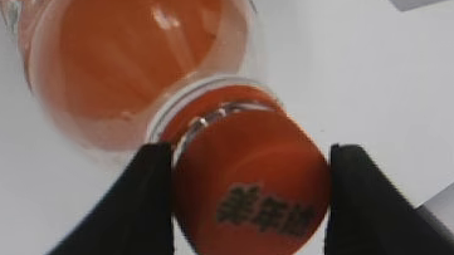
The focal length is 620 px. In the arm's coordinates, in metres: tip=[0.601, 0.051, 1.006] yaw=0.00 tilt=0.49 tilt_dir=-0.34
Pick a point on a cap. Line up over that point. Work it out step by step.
Cap: pixel (250, 195)
Going straight down, the gripper lands at: (253, 198)
Error right in the picture ≈ -0.006 m
Error up in the picture ≈ 0.012 m
Picture right, in the arm's axes = (cos(yaw), sin(yaw)) = (cos(0.00), sin(0.00)) = (1.000, 0.000)
Picture up, in the arm's axes = (-sin(yaw), cos(yaw)) = (0.000, 1.000)
Move = error right × picture right + error up × picture up = -0.006 × (1.000, 0.000) + 0.012 × (0.000, 1.000) = (-0.006, 0.012) m
Goal = tip + move = (0.601, 0.051) + (-0.006, 0.012) = (0.595, 0.063) m
Distance to move = √((-0.006)² + 0.012²) = 0.013 m
Lined up already (within 0.02 m)? 0.013 < 0.02, so yes
